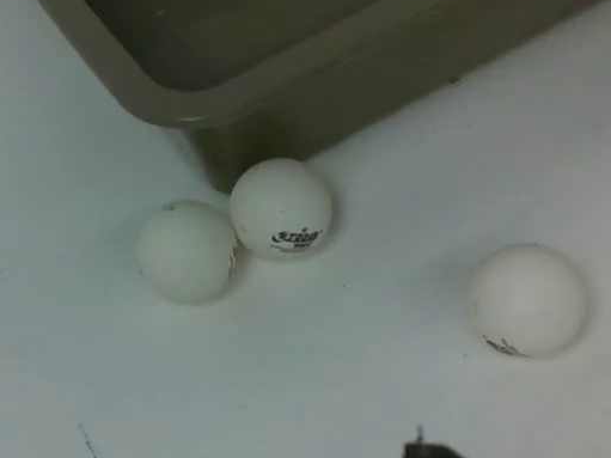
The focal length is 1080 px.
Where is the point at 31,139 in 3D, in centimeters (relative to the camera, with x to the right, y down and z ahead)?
(-12.5, -4.2, 48.5)

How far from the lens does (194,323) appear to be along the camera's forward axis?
41.9cm

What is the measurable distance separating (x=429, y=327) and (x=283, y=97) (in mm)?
102

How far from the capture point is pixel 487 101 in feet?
1.58

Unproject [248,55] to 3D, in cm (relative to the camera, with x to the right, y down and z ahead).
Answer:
(-2.7, -8.1, 50.5)

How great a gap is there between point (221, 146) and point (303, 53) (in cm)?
4.8

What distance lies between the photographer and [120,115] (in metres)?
0.49

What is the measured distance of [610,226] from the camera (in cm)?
43.7

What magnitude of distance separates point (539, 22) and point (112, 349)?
0.22 metres

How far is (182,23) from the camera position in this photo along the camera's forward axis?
52.3cm

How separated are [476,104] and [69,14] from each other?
0.18m

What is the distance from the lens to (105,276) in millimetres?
435

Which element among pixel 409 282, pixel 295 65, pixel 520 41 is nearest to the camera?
pixel 295 65

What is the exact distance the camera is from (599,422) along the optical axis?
1.269 feet

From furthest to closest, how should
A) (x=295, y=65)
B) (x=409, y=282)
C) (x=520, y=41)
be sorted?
(x=520, y=41), (x=409, y=282), (x=295, y=65)

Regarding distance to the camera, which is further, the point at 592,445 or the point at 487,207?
the point at 487,207

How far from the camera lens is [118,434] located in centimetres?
39.0

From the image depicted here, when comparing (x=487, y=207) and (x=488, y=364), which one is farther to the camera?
(x=487, y=207)

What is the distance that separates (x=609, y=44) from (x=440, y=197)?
111mm

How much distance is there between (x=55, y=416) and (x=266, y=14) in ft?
0.74

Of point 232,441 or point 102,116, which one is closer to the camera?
point 232,441

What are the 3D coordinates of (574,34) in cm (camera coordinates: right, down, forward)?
(11.6, -8.5, 50.1)

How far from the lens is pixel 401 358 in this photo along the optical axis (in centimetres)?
40.5
